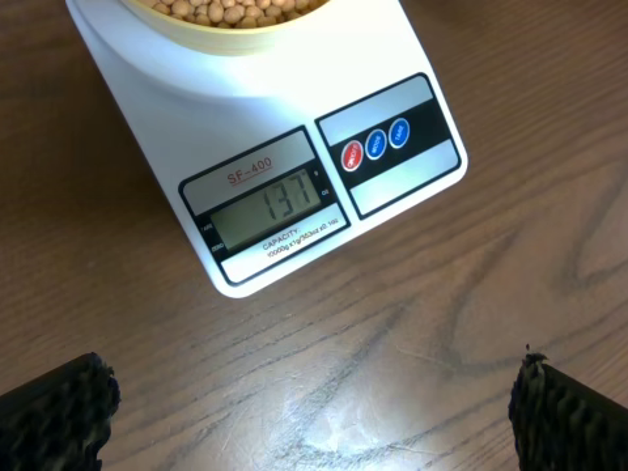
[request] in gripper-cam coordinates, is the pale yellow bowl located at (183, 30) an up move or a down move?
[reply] Seen from the hand camera, aiming at the pale yellow bowl located at (183, 30) calls for a shift up.
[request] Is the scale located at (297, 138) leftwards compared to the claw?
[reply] yes
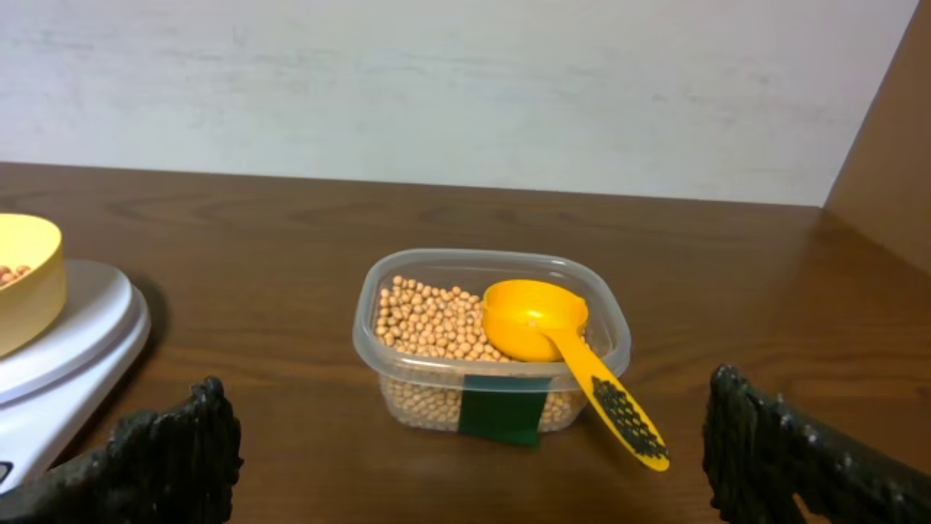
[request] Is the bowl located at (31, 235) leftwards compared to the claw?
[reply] yes
